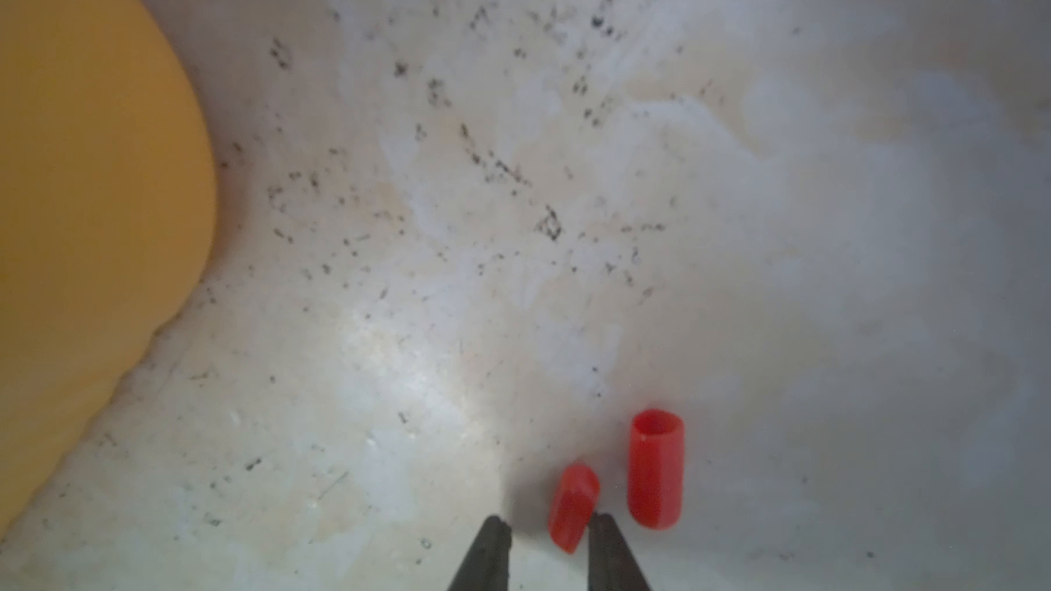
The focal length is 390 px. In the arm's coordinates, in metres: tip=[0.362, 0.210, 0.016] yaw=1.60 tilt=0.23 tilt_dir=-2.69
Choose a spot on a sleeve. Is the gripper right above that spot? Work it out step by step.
Sleeve: pixel (573, 505)
Spot straight below the gripper: (553, 519)
Gap right in the image ≈ 0.004 m
Gap up in the image ≈ 0.006 m
Image right, in the arm's axes = (cos(yaw), sin(yaw)) = (cos(1.60), sin(1.60)) = (-0.029, 1.000)
Image up, in the arm's axes = (-sin(yaw), cos(yaw)) = (-1.000, -0.029)
Move = gap right × image right + gap up × image up = 0.004 × (-0.029, 1.000) + 0.006 × (-1.000, -0.029) = (-0.006, 0.004) m
New position = tip + move = (0.362, 0.210) + (-0.006, 0.004) = (0.356, 0.214) m
Length of the move = √((-0.006)² + 0.004²) = 0.007 m
Lined up (within 0.02 m)? 0.007 < 0.02, so yes
